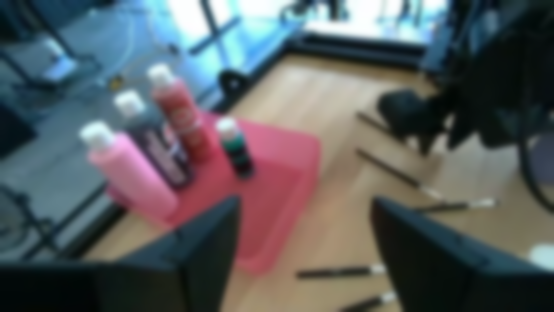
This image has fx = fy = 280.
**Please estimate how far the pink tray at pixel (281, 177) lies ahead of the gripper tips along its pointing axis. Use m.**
approx. 0.294 metres

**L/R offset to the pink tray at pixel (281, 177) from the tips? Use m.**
0.008 metres left

